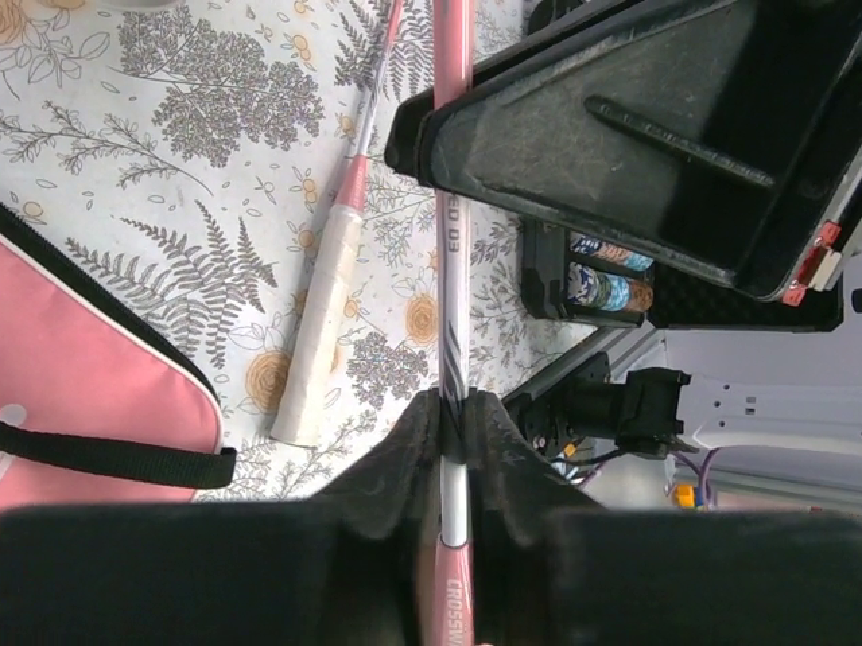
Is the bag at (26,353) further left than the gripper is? yes
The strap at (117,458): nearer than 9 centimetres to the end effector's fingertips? no
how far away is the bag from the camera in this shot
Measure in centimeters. ~26.1 centimetres
